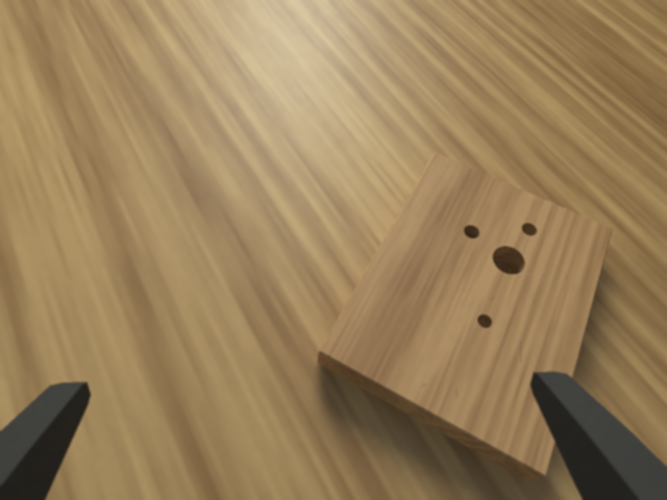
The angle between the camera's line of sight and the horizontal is 60°.
